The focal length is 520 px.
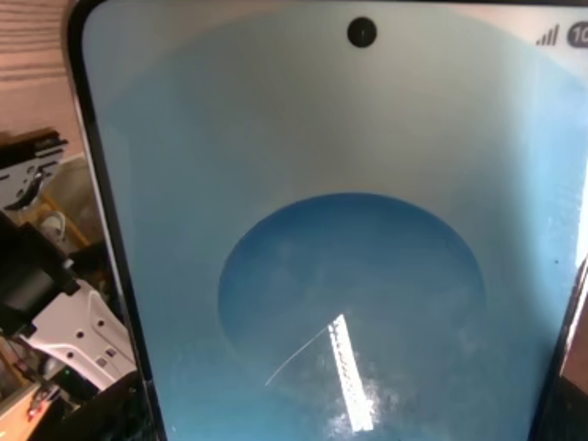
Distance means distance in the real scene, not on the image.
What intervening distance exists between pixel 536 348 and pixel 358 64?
5.2 cm

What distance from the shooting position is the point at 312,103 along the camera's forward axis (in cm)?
6.2

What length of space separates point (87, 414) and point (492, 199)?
0.064 m

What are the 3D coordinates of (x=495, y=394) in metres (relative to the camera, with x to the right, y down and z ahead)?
(0.033, 0.028, 0.081)

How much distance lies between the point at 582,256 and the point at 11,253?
0.492 meters

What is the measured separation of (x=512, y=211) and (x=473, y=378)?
0.030 metres

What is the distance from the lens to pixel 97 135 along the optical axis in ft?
0.223

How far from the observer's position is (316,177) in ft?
0.219

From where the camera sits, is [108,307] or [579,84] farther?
[108,307]

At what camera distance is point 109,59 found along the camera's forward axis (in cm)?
6.3

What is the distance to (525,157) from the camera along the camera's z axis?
6.3cm

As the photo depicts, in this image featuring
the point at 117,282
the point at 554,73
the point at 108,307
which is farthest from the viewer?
the point at 108,307

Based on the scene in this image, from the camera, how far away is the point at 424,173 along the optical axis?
65mm

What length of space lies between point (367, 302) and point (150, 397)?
43mm

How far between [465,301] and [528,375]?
0.061 ft

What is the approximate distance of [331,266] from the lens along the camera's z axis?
2.86 inches

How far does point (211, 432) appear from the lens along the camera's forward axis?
0.292ft

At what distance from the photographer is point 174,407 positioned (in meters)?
0.087

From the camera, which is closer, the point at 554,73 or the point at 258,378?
the point at 554,73

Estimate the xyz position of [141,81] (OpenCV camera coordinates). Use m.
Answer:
(-0.018, -0.017, 0.064)

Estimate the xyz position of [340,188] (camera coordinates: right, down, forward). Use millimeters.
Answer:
(6, -4, 67)

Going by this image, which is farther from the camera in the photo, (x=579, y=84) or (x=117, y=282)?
(x=117, y=282)

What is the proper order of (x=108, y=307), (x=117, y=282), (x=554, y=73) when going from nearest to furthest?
(x=554, y=73) < (x=117, y=282) < (x=108, y=307)
